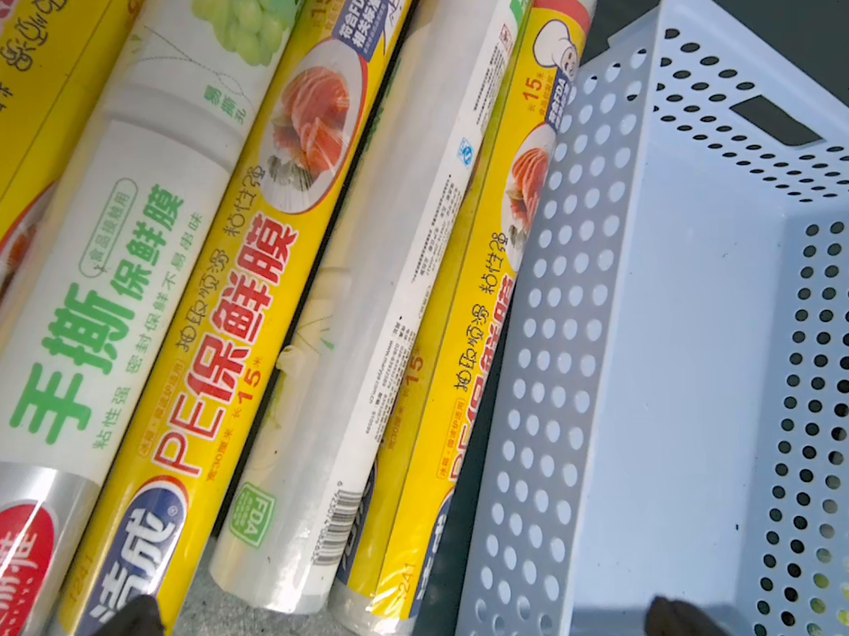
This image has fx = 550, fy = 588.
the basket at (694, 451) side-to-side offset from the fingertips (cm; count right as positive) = 18.9
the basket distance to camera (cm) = 36.7
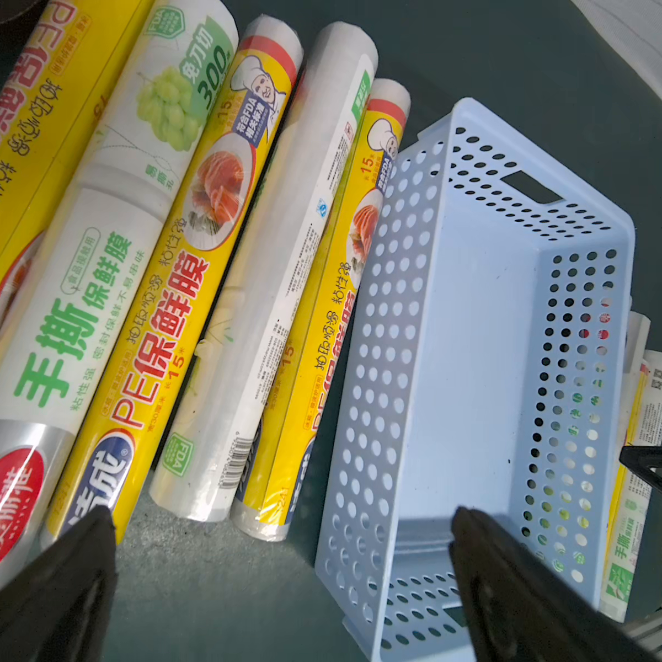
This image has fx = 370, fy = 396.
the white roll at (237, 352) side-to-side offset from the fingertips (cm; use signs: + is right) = -2.9
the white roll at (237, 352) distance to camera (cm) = 21.2
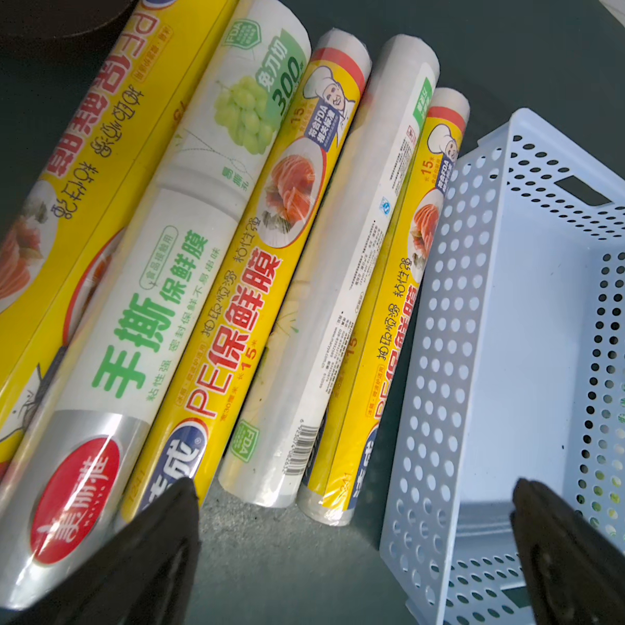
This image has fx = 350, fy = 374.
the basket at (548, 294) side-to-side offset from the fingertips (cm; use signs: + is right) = 20.4
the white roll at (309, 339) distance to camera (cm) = 21.1
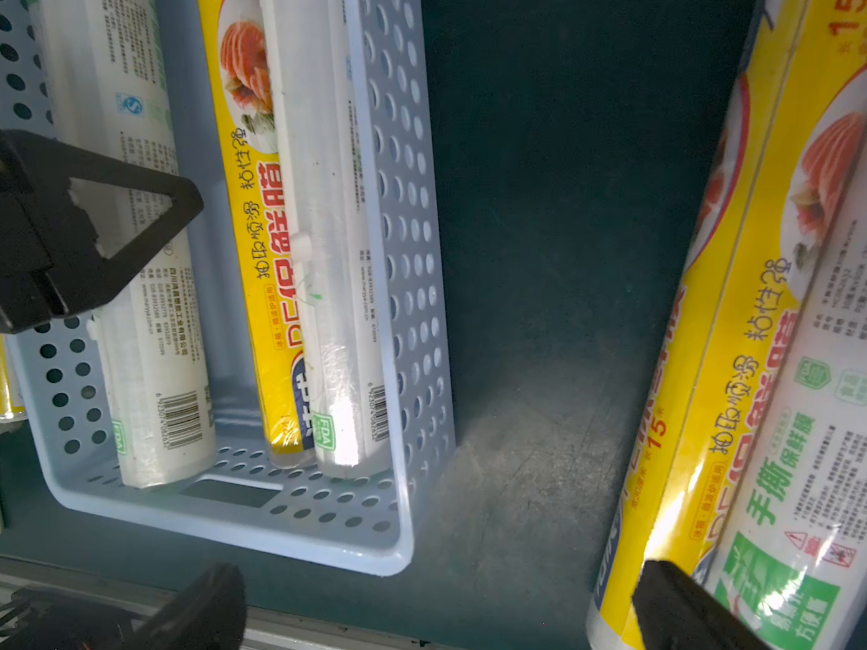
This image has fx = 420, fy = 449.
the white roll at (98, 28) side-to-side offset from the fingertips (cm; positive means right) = -16.2
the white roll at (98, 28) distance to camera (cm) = 19.7
